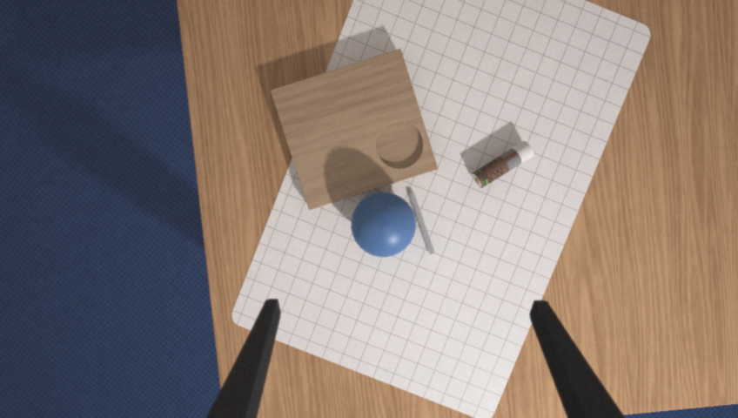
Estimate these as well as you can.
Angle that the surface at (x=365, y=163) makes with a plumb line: 90°
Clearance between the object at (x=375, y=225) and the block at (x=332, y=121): 0.3 in
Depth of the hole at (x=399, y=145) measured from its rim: 0.2 in
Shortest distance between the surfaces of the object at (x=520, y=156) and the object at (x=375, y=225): 3.4 in
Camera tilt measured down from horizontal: 88°
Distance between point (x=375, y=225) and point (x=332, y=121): 5.3 in
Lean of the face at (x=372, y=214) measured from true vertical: 60°
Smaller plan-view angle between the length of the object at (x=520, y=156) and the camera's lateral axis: 32°
